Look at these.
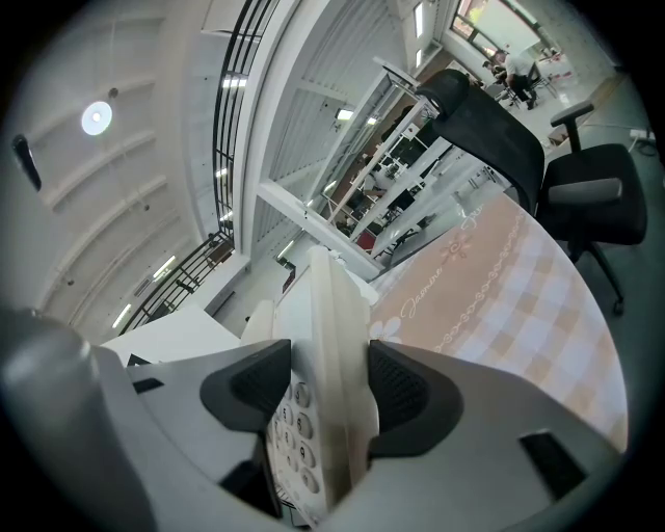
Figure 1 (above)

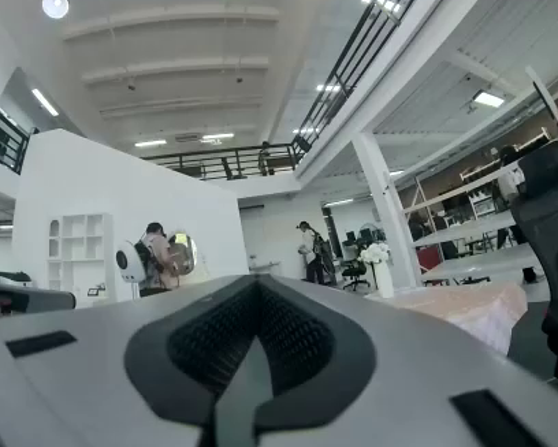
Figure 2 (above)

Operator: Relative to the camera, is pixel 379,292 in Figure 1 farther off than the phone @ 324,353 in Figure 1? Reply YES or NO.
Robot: YES
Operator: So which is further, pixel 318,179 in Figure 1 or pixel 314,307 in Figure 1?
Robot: Pixel 318,179 in Figure 1, it's more distant.
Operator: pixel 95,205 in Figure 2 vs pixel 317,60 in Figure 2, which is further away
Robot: Pixel 317,60 in Figure 2 sits farther back.
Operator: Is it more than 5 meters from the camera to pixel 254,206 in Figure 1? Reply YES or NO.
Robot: NO
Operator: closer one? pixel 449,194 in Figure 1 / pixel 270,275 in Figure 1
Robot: pixel 449,194 in Figure 1
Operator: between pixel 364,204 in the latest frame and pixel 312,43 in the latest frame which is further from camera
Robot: That's pixel 364,204 in the latest frame.
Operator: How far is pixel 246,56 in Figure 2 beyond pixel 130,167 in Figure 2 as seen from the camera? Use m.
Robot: About 1.61 meters further away.
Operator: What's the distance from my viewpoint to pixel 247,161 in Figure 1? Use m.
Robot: Pixel 247,161 in Figure 1 sits about 1.91 meters away.
